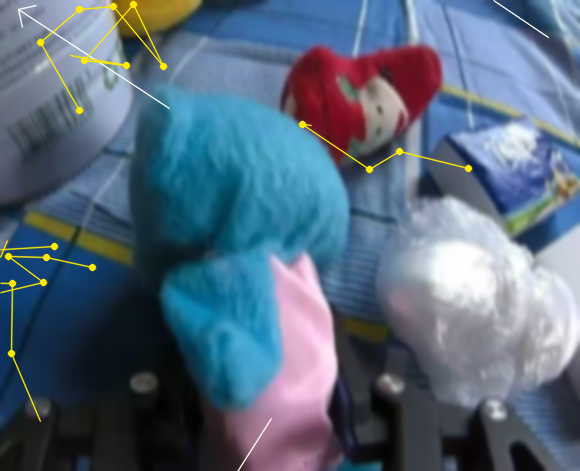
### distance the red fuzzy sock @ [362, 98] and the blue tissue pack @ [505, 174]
~71 mm.

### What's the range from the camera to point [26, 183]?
~131 mm.

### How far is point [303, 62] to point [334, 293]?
~95 mm.

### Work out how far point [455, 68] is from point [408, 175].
~117 mm.

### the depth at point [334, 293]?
~131 mm.

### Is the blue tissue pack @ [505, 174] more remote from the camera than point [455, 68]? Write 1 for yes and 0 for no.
0

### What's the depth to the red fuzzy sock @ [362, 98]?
~143 mm.

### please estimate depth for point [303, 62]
~139 mm.

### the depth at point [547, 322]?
~88 mm.

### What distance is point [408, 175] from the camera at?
~162 mm.

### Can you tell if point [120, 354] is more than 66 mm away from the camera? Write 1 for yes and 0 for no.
1

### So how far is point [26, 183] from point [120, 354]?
~92 mm.

